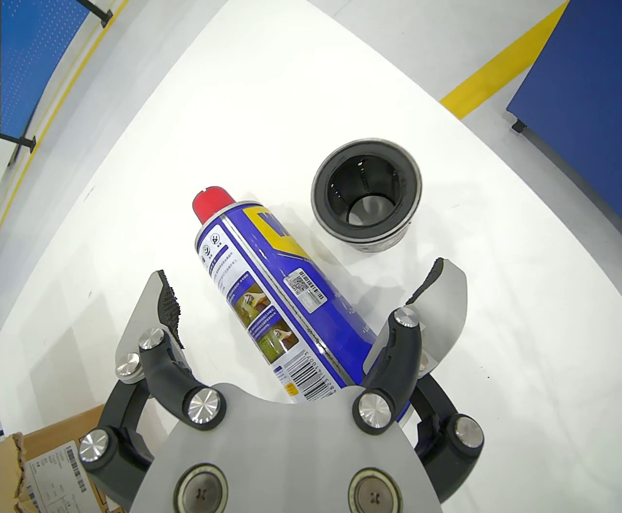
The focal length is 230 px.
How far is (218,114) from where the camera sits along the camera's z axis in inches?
9.44

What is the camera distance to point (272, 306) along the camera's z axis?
0.127 meters

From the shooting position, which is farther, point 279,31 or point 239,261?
point 279,31

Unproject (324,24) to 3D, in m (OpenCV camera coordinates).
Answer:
(0.025, -0.196, 0.199)

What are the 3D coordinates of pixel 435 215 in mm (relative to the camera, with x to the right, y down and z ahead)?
(98, -20, 161)

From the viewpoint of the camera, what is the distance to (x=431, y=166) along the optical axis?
16.3 centimetres

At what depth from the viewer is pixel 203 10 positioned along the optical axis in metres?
1.317

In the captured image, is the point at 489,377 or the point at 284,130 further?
the point at 284,130

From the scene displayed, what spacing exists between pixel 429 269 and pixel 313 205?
0.102 m

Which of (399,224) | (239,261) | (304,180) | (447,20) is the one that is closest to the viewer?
(399,224)

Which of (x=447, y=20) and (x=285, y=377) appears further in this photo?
(x=447, y=20)

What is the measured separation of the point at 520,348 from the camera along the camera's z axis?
5.28 inches

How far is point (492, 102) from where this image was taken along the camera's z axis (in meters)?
0.718

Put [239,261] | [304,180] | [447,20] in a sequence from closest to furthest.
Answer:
[239,261] → [304,180] → [447,20]

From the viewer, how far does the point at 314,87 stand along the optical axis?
7.92 inches

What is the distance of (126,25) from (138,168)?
7.550ft

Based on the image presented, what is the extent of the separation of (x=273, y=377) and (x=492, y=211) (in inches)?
8.16

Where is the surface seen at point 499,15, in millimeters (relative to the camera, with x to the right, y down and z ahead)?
(745, -834, 733)

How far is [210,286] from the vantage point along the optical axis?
229 millimetres

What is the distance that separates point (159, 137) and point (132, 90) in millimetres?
1786

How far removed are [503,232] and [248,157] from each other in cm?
21.1

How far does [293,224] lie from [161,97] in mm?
234

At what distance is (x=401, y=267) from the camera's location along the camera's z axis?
16.7 cm
